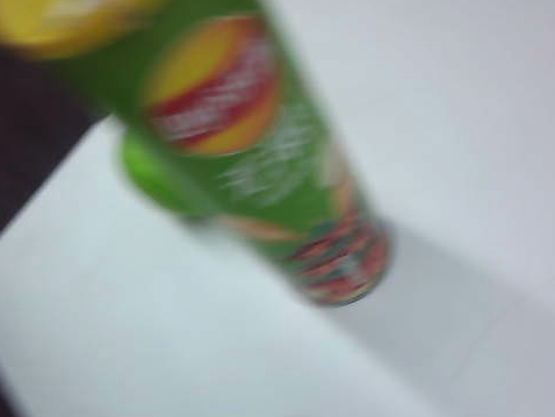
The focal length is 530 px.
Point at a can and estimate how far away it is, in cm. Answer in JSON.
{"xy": [182, 55], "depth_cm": 13.3}
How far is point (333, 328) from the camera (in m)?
0.288
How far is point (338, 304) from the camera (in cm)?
29.1
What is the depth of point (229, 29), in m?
0.134
